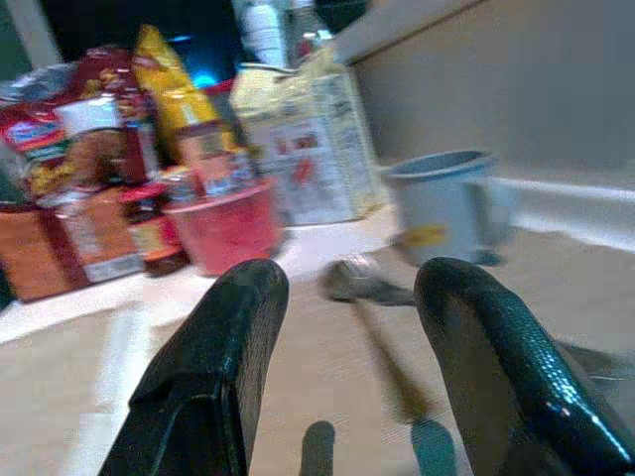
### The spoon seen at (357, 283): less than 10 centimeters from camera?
nope

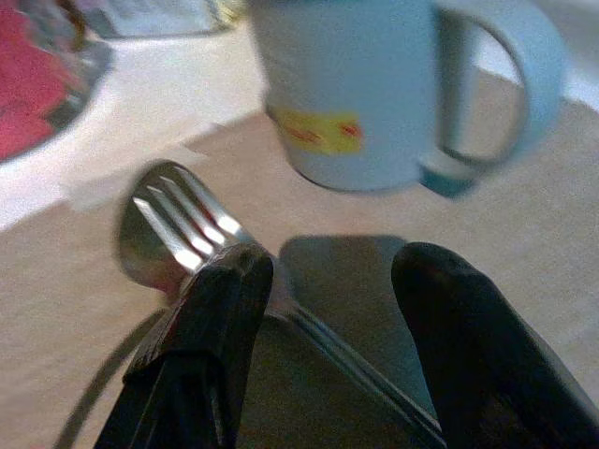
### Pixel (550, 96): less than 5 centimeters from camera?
nope

